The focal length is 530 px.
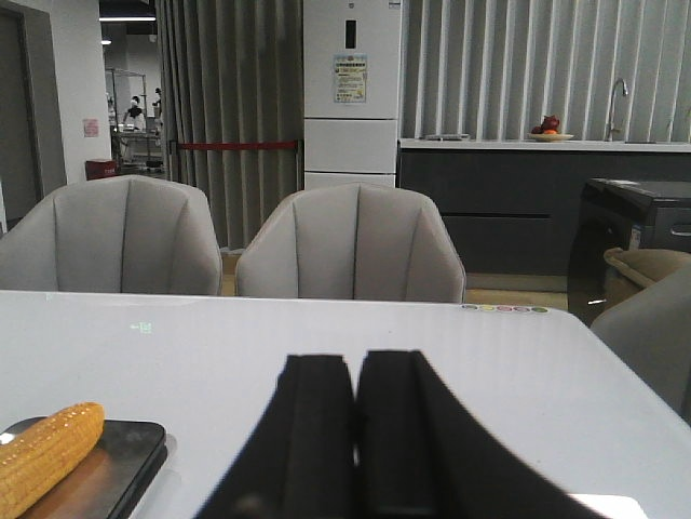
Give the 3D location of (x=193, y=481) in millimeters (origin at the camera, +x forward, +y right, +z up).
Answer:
(447, -124, -196)

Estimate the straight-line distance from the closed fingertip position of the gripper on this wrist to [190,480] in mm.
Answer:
393

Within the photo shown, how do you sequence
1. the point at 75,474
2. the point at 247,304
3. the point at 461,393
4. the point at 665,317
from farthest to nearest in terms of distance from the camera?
the point at 247,304, the point at 665,317, the point at 461,393, the point at 75,474

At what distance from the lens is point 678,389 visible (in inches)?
27.97

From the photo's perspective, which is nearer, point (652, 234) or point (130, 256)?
point (130, 256)

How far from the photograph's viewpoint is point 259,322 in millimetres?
809

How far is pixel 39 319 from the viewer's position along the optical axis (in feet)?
2.67

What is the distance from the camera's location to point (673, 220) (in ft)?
5.54

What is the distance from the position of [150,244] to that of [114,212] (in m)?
0.12

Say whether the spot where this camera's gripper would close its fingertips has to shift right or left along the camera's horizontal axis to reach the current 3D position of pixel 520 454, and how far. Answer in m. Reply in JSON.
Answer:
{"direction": "right", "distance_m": 0.162}

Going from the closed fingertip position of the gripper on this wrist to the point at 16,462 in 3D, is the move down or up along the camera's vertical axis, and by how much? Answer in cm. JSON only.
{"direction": "down", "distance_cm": 10.9}

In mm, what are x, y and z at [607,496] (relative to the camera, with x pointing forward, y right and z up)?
(440, 217, -205)

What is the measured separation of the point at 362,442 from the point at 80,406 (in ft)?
1.34

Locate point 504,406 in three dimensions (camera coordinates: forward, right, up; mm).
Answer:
(577, 175, -171)

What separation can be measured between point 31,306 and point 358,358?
56.0 centimetres

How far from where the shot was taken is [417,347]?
72.4 centimetres

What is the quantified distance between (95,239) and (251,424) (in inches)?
33.44

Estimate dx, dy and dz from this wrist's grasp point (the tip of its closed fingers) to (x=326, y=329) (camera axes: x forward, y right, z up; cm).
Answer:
(67.1, -2.6, -9.0)

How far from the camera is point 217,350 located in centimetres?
71.1

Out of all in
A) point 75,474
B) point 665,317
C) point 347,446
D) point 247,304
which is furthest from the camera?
point 247,304

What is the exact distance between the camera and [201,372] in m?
0.65

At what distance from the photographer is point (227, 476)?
0.08 metres

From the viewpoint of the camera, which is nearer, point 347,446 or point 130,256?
point 347,446

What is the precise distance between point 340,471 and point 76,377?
2.123 ft

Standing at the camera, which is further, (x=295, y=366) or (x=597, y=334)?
(x=597, y=334)

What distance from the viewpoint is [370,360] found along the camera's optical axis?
107 millimetres

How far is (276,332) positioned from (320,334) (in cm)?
6.3
